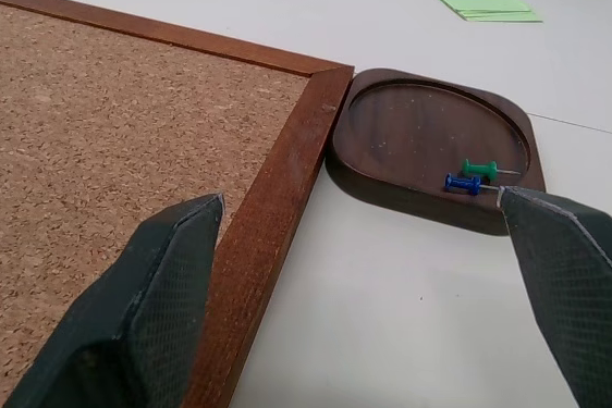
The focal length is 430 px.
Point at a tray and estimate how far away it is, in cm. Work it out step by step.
Location: (414, 133)
Opposite edges: (333, 124), (542, 176)
Size in pixels = √((542 − 333)² + (176 − 124)²) = 215 px
Actual size ≈ 9.0 cm
Distance = focal length × actual size / size in pixels = 430 × 9.0 / 215 = 18.0 cm
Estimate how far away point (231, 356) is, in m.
0.10
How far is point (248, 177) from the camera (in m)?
0.15
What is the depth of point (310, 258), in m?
0.14
